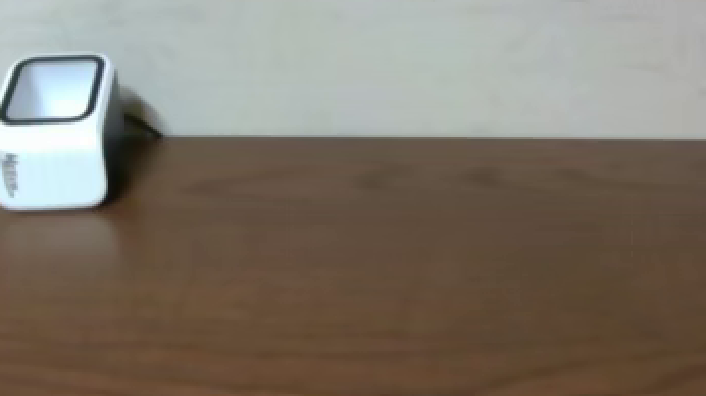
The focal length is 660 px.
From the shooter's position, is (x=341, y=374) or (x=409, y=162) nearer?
(x=341, y=374)

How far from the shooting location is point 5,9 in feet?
1.840

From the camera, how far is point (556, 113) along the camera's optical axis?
59.5 cm

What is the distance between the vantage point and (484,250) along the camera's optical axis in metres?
0.442

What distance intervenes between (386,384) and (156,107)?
376 mm

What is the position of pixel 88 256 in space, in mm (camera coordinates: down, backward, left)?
(39, -436, 177)

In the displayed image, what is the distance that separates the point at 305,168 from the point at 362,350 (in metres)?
0.228

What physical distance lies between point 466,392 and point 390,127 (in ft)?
1.058

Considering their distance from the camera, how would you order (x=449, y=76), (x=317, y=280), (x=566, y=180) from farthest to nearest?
(x=449, y=76)
(x=566, y=180)
(x=317, y=280)

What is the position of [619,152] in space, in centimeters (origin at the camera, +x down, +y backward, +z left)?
(-3.9, -57.8, -22.8)

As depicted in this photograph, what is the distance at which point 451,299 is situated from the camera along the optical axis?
1.292 ft

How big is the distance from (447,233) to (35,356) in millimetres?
270

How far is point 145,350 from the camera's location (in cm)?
35.4

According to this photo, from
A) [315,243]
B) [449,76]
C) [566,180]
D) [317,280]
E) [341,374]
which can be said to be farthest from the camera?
[449,76]

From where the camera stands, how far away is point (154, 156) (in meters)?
0.574

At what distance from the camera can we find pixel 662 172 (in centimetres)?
54.6

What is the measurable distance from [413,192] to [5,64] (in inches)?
15.01

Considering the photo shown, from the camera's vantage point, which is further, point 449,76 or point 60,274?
point 449,76

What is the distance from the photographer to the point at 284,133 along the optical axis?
60.9 centimetres

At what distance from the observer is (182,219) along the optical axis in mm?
480

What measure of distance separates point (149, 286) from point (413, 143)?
10.97 inches

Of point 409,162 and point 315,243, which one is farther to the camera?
point 409,162

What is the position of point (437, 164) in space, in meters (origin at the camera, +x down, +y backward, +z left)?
(-0.027, -0.558, -0.070)
